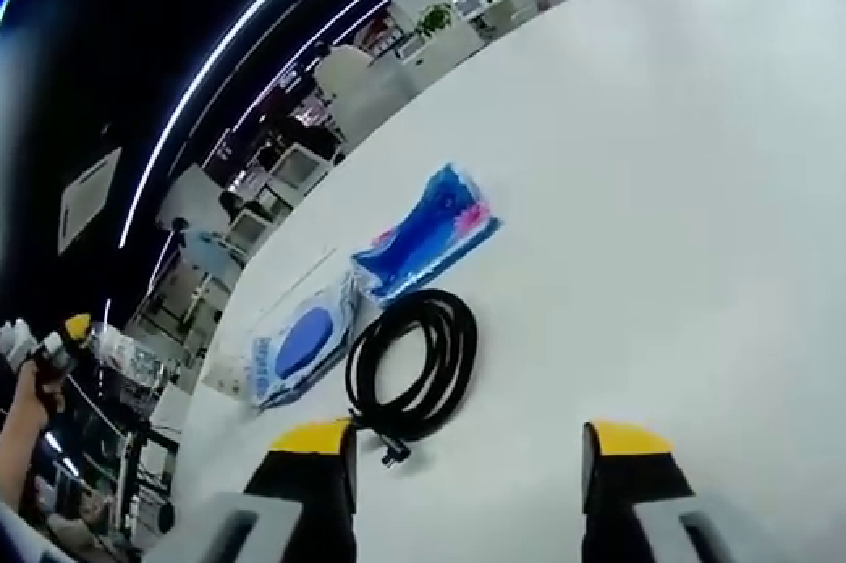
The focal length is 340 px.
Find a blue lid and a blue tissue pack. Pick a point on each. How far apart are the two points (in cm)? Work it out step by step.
Blue lid: at (308, 335), depth ≈ 34.0 cm
Blue tissue pack: at (452, 219), depth ≈ 29.9 cm
Gap in the image plane ≈ 19.6 cm
Depth gap = 34.0 − 29.9 = 4.1 cm
Straight-line distance = √(gap in the image plane² + depth gap²) = √(19.6² + 4.1²) = 20.0 cm
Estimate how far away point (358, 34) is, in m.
4.453
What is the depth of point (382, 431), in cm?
18.8
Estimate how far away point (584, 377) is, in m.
0.150
